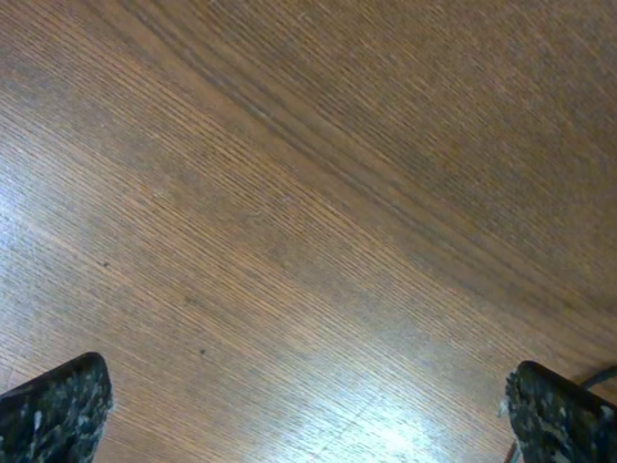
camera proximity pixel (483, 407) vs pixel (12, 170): pixel (12, 170)
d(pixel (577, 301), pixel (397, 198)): 12.0 cm
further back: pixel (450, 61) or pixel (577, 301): pixel (577, 301)
